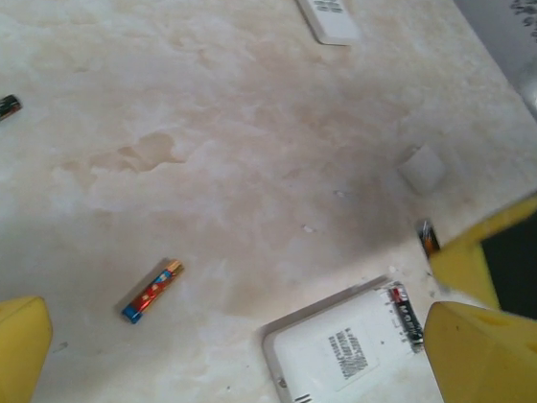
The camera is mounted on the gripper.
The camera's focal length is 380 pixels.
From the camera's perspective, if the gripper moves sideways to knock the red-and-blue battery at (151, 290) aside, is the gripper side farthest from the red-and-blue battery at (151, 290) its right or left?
Right.
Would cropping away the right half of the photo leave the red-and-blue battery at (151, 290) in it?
Yes.
